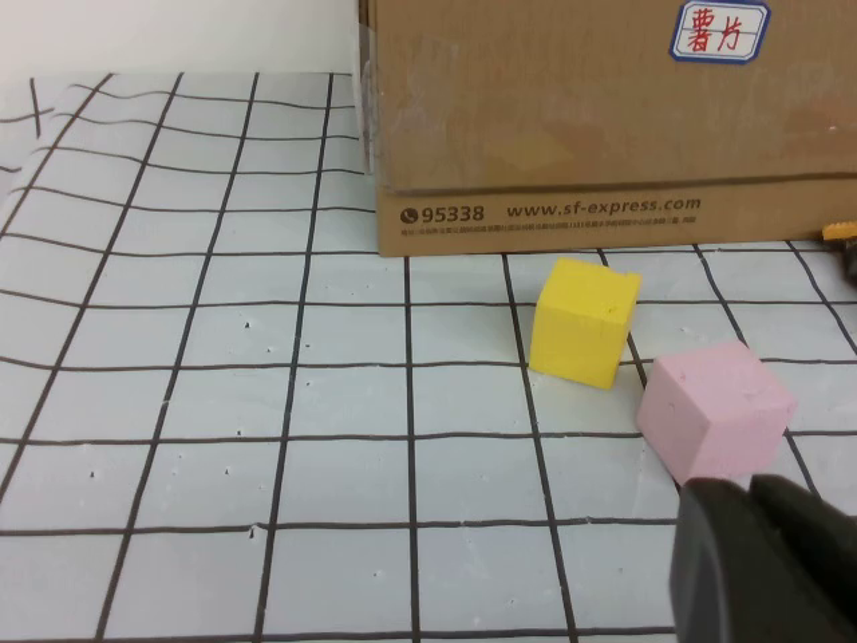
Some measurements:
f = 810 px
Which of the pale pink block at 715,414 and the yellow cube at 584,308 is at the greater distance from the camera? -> The yellow cube.
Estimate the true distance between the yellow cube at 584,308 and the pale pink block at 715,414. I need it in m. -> ~0.07 metres.
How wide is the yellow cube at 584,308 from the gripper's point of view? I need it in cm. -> ~4 centimetres.
